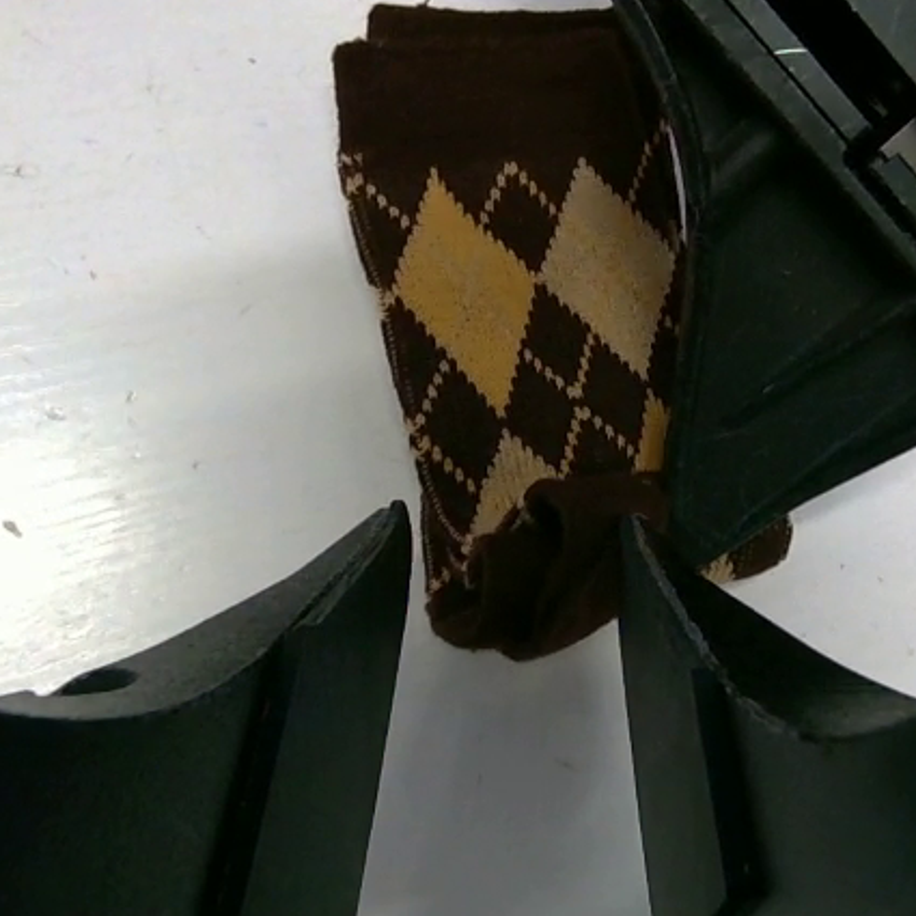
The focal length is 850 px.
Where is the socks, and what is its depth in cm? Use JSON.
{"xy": [505, 317], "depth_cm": 20.4}
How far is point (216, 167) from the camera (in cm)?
19.6
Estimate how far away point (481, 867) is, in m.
0.181
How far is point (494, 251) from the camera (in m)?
0.207
